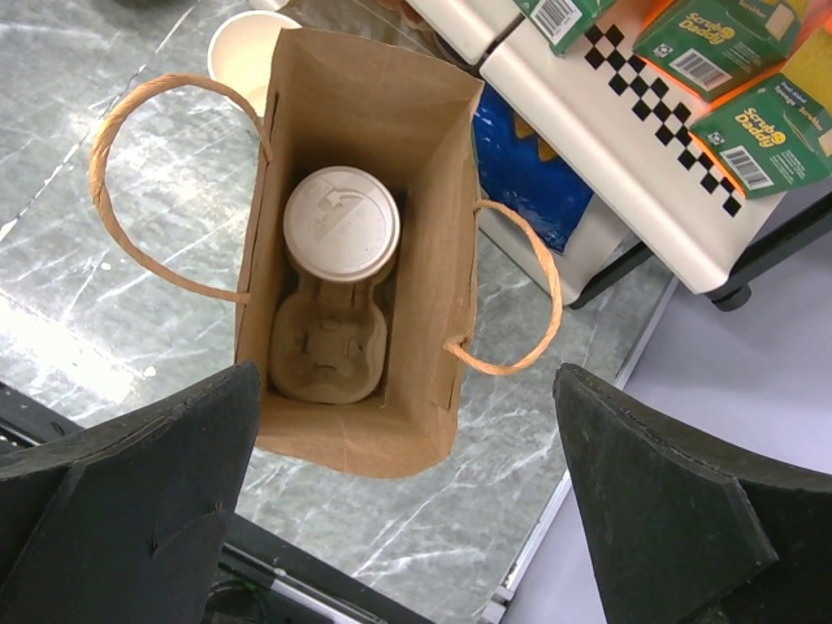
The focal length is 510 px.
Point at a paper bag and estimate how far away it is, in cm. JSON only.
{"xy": [380, 109], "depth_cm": 33.5}
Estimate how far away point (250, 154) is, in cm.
51.2
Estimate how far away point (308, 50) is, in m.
0.275
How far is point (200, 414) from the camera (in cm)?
10.9
